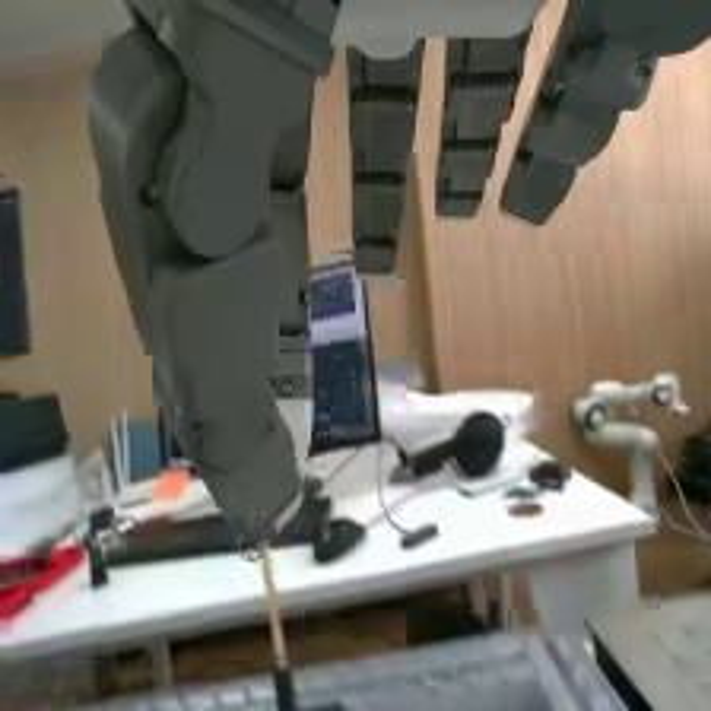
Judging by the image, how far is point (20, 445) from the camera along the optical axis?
1.13m

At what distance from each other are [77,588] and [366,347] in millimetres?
652

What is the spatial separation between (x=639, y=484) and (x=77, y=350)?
3.42m

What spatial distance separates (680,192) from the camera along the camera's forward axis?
2552 mm

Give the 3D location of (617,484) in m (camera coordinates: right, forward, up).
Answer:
(1.493, 2.507, -0.569)

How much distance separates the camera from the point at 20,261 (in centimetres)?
108.5

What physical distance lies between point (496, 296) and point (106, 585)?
2.16 m

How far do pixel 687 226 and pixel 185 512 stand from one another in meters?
2.94

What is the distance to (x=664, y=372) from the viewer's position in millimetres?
2582

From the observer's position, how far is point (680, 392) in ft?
8.48

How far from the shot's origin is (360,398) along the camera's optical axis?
978 mm

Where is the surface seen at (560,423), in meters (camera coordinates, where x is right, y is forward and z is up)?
(1.147, 2.485, -0.301)

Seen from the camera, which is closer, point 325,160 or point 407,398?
point 407,398

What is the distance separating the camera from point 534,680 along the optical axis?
30.2 cm

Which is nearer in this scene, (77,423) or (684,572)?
(684,572)

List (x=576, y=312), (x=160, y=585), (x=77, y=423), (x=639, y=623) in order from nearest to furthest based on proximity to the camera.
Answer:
(x=639, y=623) → (x=160, y=585) → (x=576, y=312) → (x=77, y=423)

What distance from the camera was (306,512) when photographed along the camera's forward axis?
86.0 cm

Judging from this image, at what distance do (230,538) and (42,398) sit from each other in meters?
0.77

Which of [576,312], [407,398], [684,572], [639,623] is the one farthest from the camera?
[576,312]

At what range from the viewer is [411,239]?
267.9 centimetres

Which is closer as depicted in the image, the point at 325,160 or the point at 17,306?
the point at 17,306

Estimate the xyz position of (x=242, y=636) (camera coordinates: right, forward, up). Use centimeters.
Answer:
(-54.9, 202.1, -99.5)

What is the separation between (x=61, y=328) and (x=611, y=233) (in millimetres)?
3435
